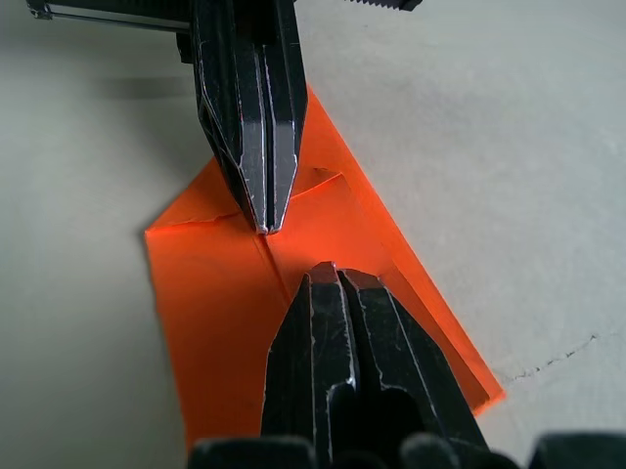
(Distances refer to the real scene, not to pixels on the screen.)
Operator: Tell me the distance between the spot at (318, 96) and the spot at (389, 322).
Robot: 116mm.
Operator: Is it the spot at (215, 312) or the spot at (389, 322) that's closer to the camera?
Robot: The spot at (389, 322).
Operator: Depth of the spot at (577, 412) from the viewer?
Robot: 98mm.
Operator: How far off is the spot at (77, 428) from whoever took this picture?
Robot: 80mm.
Operator: What is the direct line distance between the spot at (215, 312) and the spot at (281, 199)?
Robot: 36mm.
